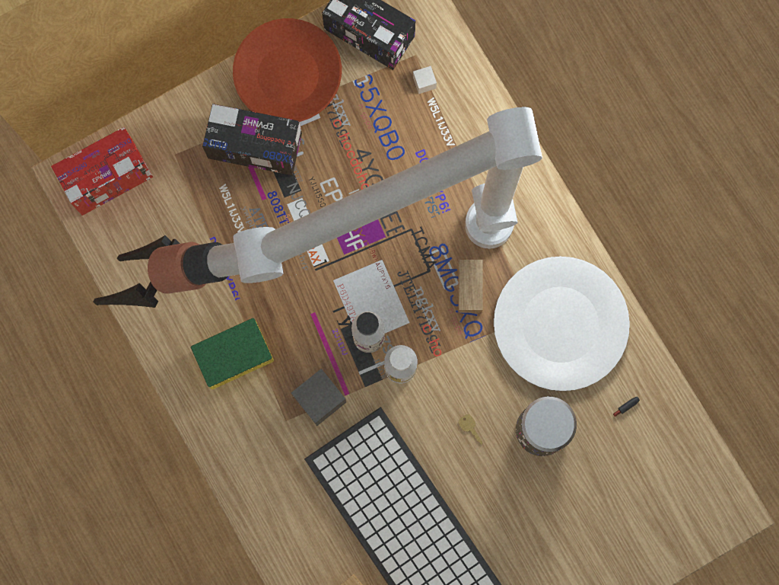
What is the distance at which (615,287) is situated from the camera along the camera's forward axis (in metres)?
2.147

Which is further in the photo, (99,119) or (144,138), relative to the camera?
(99,119)

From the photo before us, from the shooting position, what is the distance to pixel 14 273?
3.115m

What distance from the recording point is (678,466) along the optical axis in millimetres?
2123

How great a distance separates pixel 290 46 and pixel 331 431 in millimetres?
569

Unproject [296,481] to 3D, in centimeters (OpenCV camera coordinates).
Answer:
(-13.1, 26.5, 212.0)

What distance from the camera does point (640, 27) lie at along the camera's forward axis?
320.0 centimetres

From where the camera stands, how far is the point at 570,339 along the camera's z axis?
7.049ft

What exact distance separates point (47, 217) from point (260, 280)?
138.5 centimetres

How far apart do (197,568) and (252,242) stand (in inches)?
53.02

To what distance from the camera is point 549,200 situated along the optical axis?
218.6 cm

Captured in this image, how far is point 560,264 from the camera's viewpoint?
215.5 centimetres

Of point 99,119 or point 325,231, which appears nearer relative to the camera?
point 325,231

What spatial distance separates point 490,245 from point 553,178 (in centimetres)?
14.3

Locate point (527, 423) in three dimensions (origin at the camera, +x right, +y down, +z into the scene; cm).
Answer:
(18.5, 17.5, 202.3)

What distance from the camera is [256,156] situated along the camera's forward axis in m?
2.127

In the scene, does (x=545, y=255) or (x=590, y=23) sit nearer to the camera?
(x=545, y=255)
